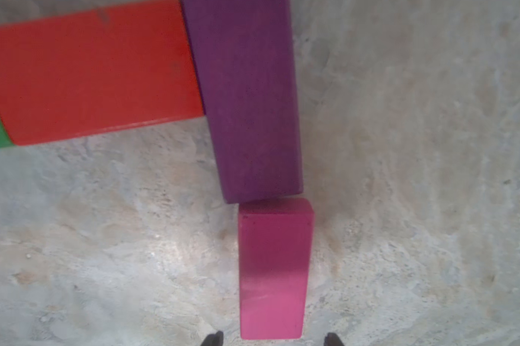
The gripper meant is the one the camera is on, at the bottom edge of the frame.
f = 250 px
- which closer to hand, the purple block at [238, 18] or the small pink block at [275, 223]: the small pink block
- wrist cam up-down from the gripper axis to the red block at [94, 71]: 0.09 m up
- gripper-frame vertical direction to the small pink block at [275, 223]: up
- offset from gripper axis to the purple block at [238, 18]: 0.01 m left, 0.10 m up
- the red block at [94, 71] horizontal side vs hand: left
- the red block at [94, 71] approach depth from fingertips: 0.02 m
